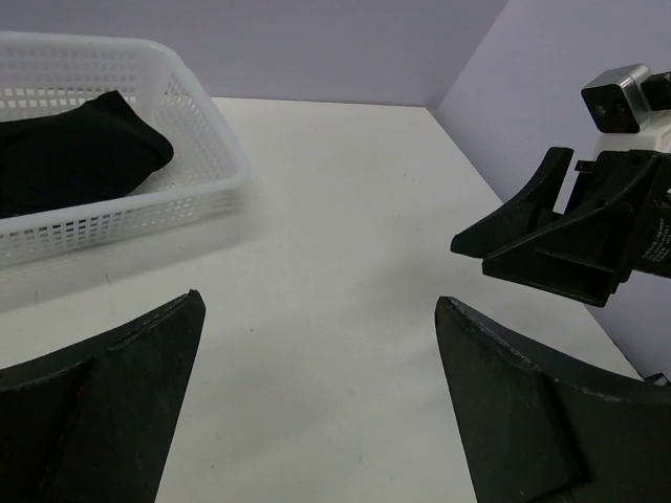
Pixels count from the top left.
What is the depth value of the point at 652,56? Answer in metres. Answer in JSON.
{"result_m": 0.643}

What is the depth value of the point at 437,422? Answer in metres. Answer in JSON.
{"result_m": 0.486}

What is the depth value of the point at 539,201? Answer in metres. Answer in JSON.
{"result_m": 0.323}

